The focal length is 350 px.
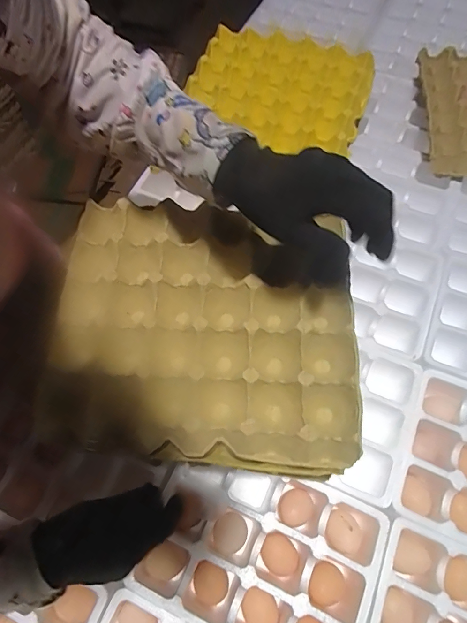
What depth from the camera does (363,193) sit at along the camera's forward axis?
0.273 m

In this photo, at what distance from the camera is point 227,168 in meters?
0.281

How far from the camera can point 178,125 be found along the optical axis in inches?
11.55

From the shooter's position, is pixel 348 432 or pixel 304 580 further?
pixel 304 580

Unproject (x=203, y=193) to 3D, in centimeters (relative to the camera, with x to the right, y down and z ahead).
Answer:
(-2.7, -9.7, 30.8)

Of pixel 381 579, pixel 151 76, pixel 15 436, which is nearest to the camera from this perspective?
pixel 151 76

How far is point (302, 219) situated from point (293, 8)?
0.857m

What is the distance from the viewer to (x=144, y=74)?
0.292 meters

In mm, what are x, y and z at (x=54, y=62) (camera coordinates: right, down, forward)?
(-145, -196, 295)

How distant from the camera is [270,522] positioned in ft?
1.204

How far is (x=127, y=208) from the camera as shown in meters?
0.410

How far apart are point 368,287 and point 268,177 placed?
0.979 feet

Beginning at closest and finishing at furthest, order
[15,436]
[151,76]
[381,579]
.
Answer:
1. [151,76]
2. [381,579]
3. [15,436]

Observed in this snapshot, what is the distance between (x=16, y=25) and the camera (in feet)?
0.832

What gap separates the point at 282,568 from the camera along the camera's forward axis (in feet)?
1.239

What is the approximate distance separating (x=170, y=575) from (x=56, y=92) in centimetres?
49.3

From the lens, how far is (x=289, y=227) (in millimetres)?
280

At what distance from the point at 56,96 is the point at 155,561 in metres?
0.476

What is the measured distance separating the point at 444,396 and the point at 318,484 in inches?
7.99

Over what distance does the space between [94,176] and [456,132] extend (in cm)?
133.7

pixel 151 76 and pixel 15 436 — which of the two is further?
pixel 15 436

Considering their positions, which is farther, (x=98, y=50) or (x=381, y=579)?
(x=381, y=579)

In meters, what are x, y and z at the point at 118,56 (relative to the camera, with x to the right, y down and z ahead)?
(-0.096, -0.206, 0.308)
